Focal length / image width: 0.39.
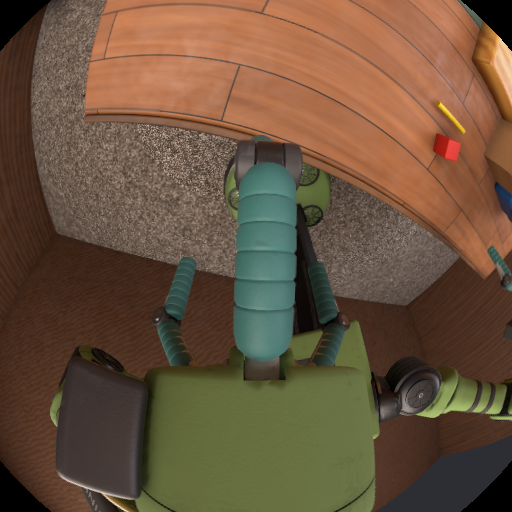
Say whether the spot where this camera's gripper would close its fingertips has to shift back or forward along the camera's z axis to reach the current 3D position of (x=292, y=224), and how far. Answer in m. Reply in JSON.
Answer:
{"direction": "back", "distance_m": 0.088}

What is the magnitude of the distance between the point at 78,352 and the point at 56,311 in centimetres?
153.5

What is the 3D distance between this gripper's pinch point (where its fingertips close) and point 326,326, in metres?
0.077

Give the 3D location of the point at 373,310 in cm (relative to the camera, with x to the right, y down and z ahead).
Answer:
(141.2, 65.5, 202.3)

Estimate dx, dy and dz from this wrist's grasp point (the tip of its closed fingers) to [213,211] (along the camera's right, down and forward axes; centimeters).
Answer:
(-27.6, -27.5, 111.3)

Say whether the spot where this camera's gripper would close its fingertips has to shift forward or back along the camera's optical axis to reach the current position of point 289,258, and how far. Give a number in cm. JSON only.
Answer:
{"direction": "back", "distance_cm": 9.0}

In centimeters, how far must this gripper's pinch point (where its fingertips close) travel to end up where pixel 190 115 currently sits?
23.0

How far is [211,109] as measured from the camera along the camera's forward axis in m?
0.220

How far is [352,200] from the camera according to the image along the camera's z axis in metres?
1.167

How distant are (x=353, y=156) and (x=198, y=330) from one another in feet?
4.497

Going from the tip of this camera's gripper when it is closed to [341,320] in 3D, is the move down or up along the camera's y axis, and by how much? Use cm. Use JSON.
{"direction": "down", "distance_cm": 5.6}

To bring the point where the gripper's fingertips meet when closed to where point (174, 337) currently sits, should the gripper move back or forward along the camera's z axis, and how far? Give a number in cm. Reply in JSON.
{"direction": "back", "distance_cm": 3.3}

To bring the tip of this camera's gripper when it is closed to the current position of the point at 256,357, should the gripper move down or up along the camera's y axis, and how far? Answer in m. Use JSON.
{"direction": "down", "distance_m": 0.036}

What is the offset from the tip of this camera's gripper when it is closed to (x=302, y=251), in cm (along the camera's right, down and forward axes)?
(17.7, -0.3, 60.5)

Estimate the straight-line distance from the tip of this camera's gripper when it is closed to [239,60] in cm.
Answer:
24.6

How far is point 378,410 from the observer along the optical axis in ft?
0.635

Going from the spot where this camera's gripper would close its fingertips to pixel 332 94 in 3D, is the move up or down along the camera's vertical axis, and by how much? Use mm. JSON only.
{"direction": "up", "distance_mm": 213}

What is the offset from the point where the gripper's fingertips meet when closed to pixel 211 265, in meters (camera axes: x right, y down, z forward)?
(-0.371, 0.094, 1.490)

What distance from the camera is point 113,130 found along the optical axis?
780 mm

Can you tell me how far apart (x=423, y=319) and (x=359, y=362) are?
2828 mm
